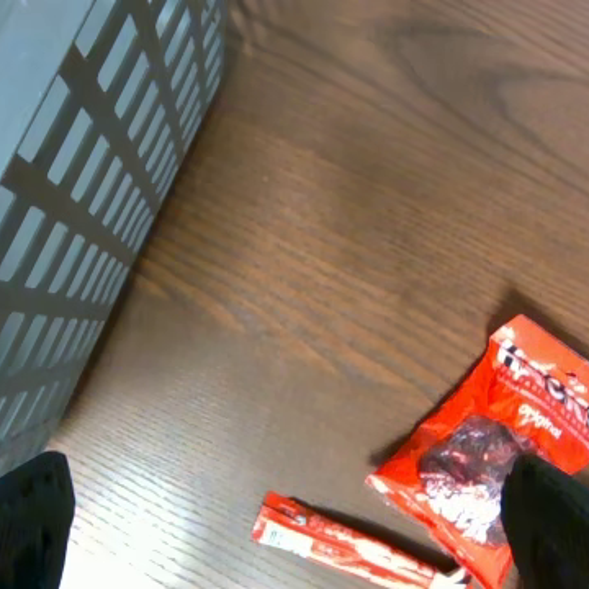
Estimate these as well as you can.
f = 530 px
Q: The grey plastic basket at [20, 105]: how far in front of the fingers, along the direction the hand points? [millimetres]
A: about 57 mm
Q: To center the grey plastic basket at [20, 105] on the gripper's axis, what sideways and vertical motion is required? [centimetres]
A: left: 6.0 cm, up: 5.8 cm
